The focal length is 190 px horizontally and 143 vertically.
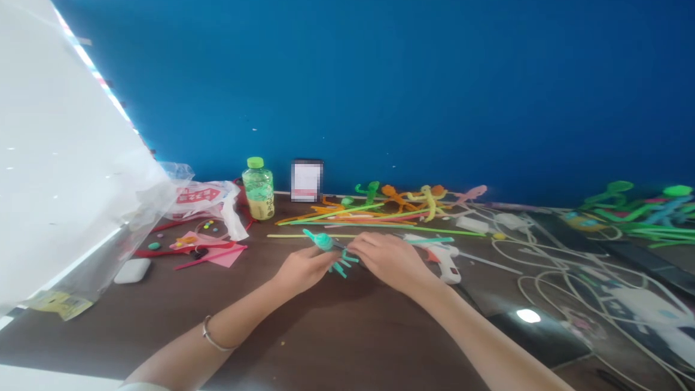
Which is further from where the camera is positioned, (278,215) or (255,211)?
(278,215)

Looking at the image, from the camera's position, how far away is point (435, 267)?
1.494 ft

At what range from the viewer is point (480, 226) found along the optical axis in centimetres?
58.5

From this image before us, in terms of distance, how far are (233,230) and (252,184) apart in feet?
0.424

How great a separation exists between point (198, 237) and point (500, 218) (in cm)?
76.5

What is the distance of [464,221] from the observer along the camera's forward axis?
59.0 centimetres

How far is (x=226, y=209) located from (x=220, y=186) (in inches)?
5.52

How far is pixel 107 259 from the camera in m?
0.241

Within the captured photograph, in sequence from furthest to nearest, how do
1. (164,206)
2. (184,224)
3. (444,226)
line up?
1. (444,226)
2. (184,224)
3. (164,206)

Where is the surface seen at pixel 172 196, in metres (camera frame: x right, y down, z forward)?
(-0.404, 0.003, 0.350)

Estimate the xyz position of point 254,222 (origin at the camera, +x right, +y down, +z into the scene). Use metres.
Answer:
(-0.226, 0.089, 0.424)

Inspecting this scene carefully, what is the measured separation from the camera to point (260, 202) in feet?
1.272

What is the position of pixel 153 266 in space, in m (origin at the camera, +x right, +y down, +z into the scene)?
(-0.365, 0.182, 0.274)

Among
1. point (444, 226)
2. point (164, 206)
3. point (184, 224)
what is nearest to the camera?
point (164, 206)

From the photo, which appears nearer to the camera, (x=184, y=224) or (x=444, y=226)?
(x=184, y=224)

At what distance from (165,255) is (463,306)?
1.596 ft

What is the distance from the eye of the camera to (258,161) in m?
0.330

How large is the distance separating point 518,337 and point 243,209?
56.7 centimetres

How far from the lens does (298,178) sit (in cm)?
48.5

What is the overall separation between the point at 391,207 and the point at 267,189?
36.1 cm

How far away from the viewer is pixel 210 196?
38.8cm

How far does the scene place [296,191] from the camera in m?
0.496
